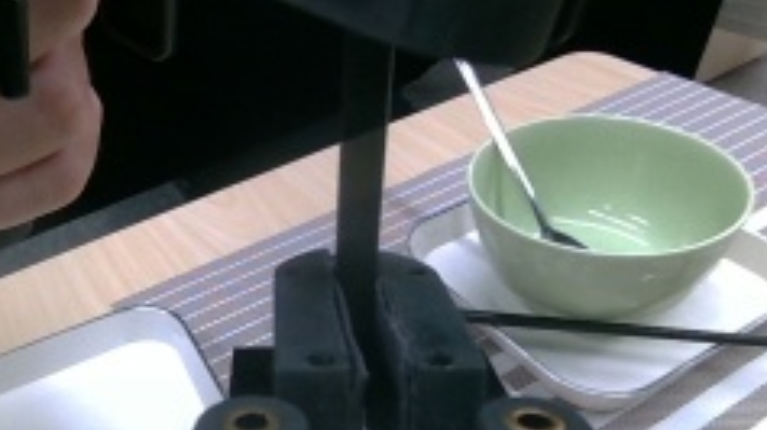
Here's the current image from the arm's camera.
### Is the bowl at column 648, row 195's width bigger than 200mm? Reply YES or NO.
NO

### Camera distance of the spoon at column 509, row 160, in mm? Tell me briefly.
Its depth is about 355mm.

### Straight-line distance, the spoon at column 509, row 160 to the bowl at column 648, row 195, in mm? Tell me briefly.
About 74mm.

### The bowl at column 648, row 195 — depth, in mm? Tell me briefly.
Close to 357mm.

